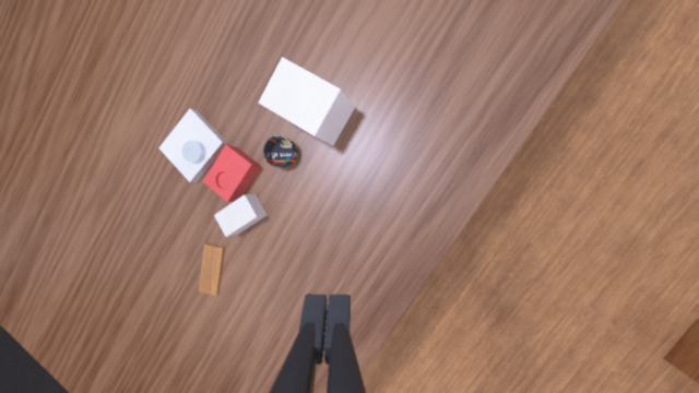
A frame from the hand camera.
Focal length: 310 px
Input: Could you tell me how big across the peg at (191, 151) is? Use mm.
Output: 31
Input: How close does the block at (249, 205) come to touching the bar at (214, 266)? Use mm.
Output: 29
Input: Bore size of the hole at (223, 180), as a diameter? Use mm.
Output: 23
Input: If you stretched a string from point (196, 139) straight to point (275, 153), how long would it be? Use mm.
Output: 120
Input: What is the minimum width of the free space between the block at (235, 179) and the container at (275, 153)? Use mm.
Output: 19
